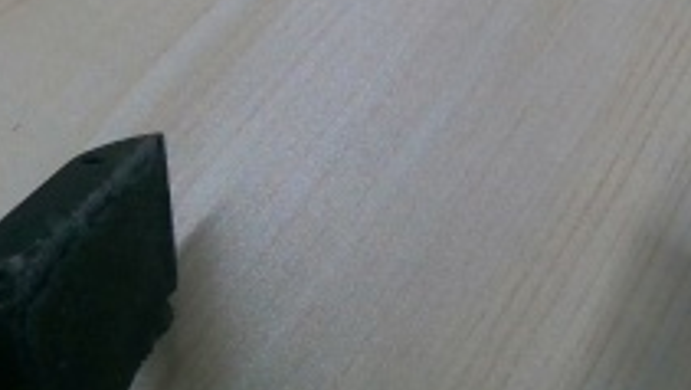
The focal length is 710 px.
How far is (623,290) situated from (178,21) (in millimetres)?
85

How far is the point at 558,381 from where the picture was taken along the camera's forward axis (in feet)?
0.319

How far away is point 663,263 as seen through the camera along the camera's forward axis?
0.102 meters

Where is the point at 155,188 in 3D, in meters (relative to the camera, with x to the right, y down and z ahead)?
(-0.022, -0.001, 0.085)

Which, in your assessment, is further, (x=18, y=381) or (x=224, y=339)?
(x=224, y=339)

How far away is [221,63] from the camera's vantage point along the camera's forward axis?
4.73 inches

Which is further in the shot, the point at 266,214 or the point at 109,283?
the point at 266,214

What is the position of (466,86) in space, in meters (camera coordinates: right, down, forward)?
(0.020, -0.018, 0.116)

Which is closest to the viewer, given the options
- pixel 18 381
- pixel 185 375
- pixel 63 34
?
pixel 18 381

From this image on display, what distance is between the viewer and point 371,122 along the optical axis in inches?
4.49

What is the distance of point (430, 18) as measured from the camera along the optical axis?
0.122m

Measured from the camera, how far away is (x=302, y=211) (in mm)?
109

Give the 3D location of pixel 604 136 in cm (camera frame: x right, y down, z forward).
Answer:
(4.2, -0.9, 11.1)

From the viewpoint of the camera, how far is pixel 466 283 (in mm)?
103

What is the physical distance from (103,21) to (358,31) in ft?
0.147

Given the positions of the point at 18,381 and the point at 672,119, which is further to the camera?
the point at 672,119

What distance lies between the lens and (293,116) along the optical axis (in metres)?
0.115

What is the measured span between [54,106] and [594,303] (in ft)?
0.296

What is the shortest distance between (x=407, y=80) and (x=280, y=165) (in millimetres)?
25

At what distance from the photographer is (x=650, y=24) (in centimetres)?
11.9

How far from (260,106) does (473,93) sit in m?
0.035

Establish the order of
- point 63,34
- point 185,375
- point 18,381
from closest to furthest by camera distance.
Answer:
1. point 18,381
2. point 185,375
3. point 63,34
